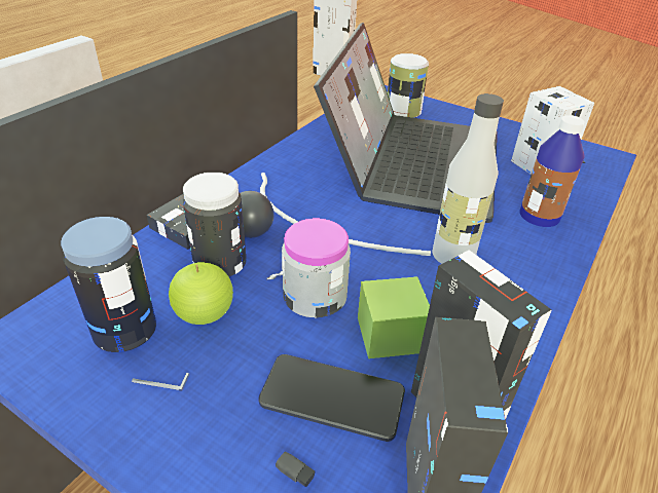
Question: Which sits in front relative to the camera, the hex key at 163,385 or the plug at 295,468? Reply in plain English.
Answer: Looking at the hex key at 163,385 and the plug at 295,468, what sits nearer the lens is the plug.

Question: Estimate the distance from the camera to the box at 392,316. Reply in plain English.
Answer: The box at 392,316 is at a depth of 22.5in.

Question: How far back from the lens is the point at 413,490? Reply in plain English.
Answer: The distance from the camera to the point at 413,490 is 17.8in.

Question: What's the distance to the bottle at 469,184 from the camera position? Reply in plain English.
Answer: The estimated depth of the bottle at 469,184 from the camera is 25.6in.

